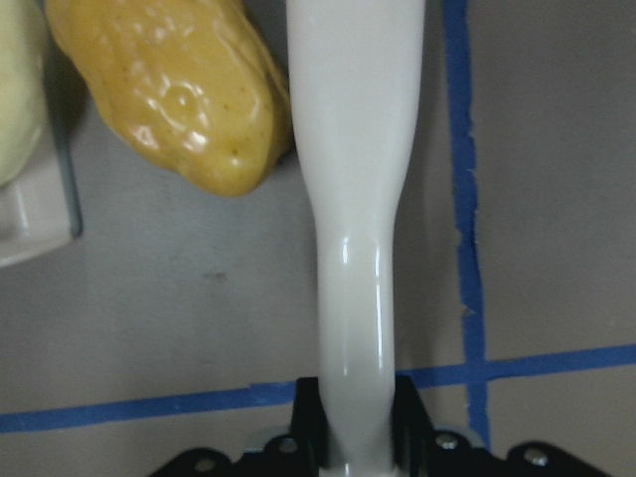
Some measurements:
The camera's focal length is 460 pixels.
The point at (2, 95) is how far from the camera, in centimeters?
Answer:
15.6 cm.
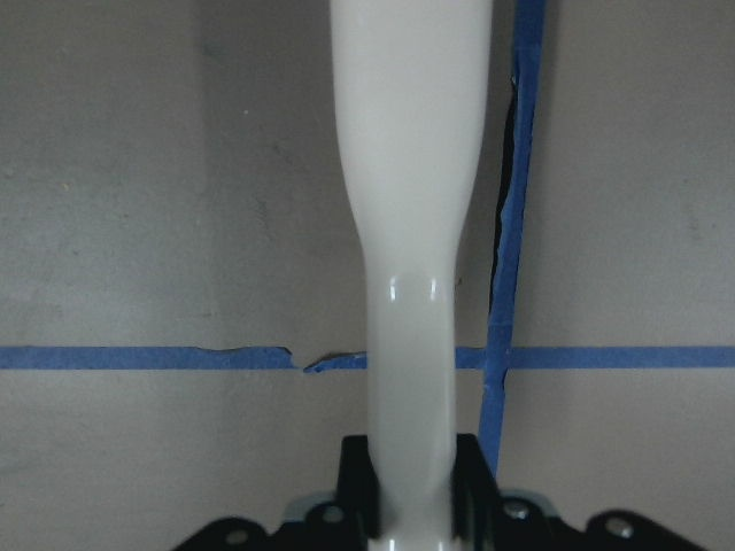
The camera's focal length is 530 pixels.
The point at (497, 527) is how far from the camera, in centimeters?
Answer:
10.9 cm.
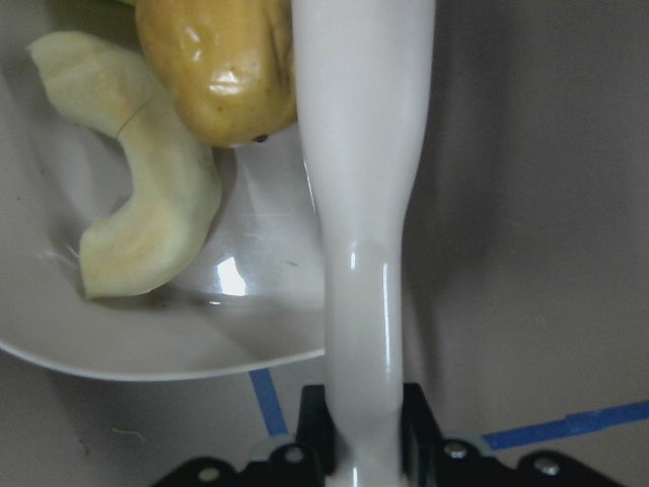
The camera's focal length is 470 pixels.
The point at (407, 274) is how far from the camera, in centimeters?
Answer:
20.9 cm.
